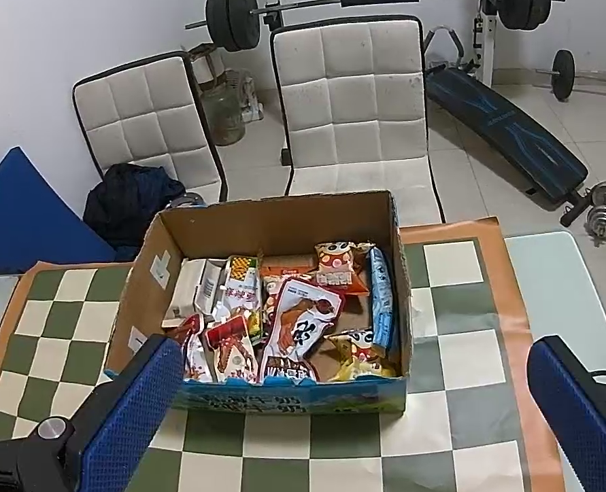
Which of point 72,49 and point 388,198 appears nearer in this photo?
point 388,198

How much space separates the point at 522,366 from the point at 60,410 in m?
0.630

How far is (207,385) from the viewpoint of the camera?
0.391m

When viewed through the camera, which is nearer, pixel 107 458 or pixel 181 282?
pixel 107 458

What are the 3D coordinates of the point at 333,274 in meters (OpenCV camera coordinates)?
(0.038, 0.036, 0.518)

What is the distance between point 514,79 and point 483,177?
2.894ft

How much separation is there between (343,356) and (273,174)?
59.22 inches

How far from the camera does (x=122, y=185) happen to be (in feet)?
3.742

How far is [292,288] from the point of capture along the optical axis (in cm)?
51.0

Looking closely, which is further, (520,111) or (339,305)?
(520,111)

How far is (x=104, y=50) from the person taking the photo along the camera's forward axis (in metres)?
1.209

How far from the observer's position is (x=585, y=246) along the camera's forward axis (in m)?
1.286

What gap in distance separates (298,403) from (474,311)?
25.3cm

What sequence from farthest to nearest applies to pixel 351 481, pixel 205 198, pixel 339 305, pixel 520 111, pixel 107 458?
1. pixel 520 111
2. pixel 205 198
3. pixel 339 305
4. pixel 351 481
5. pixel 107 458

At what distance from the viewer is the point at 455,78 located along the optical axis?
5.849 feet

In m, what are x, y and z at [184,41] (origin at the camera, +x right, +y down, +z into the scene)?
(-0.610, -0.989, 1.833)

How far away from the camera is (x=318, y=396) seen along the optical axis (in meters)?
0.397

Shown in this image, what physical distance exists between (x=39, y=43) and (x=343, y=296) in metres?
1.062

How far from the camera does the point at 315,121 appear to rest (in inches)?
43.62

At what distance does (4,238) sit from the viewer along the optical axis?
770 mm

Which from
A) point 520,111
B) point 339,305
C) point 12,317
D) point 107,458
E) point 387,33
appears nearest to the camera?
point 107,458

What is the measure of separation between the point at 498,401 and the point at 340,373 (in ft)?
0.613

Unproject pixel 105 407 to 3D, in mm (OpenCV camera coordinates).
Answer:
(-46, 37, 83)
